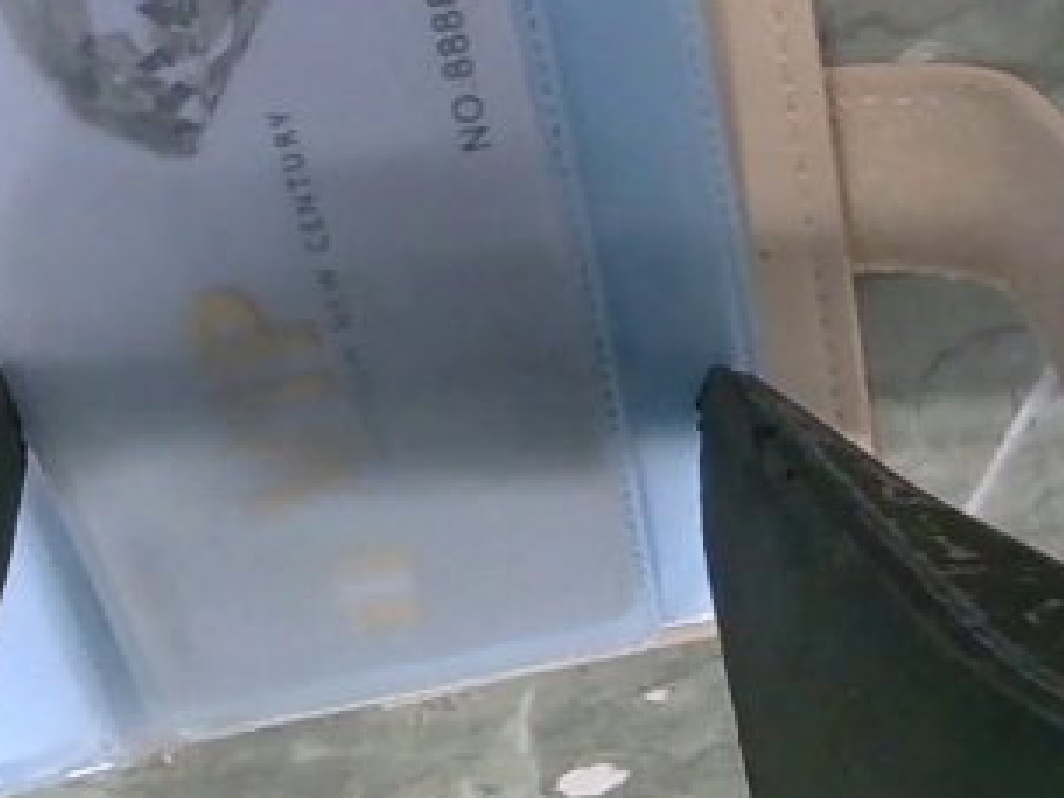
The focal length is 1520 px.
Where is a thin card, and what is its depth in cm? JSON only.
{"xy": [201, 68], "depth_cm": 13.6}
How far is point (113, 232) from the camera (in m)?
0.143
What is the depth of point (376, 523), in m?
0.161
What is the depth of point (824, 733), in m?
0.104
